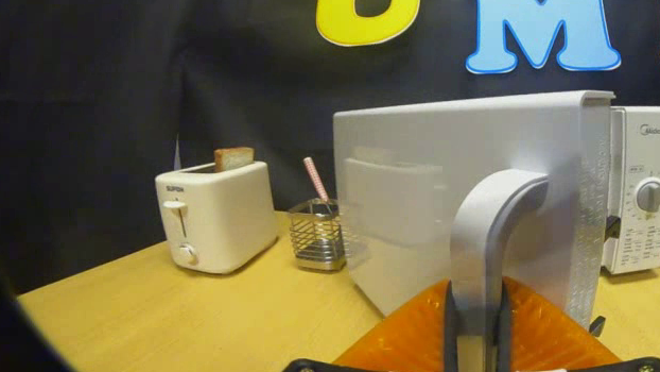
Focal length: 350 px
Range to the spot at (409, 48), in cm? Close to 70.7 centimeters.
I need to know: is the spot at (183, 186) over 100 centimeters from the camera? no
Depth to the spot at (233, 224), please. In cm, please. That's 54.6 centimeters.
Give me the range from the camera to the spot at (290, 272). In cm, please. Depth: 52.9 centimeters.
